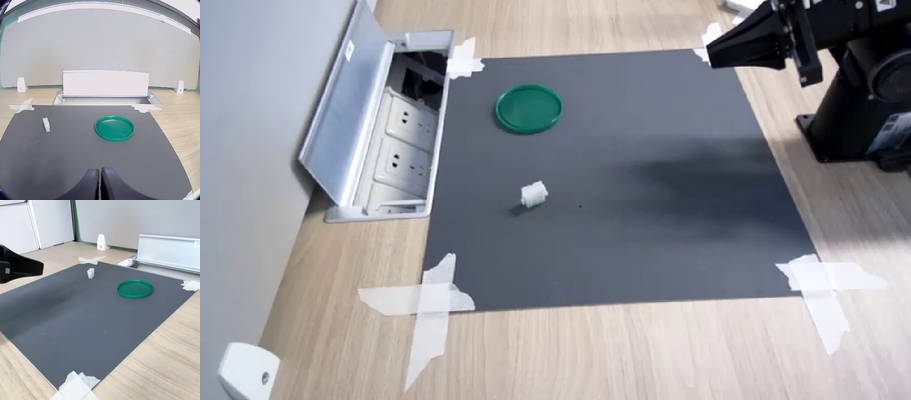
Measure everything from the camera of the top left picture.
[INFO] pixel 37,175-the tiny white terminal at 46,124 closer to camera: pixel 37,175
[INFO] farther object (the flat round green lid at 115,128 | pixel 36,169): flat round green lid at 115,128
[INFO] pixel 167,105 depth value (inches): 16.6
[INFO] pixel 6,66 vs pixel 198,154 closest: pixel 198,154
[INFO] pixel 99,99 camera depth (inches): 19.5
[INFO] pixel 38,125 depth from viewpoint (inches): 11.7
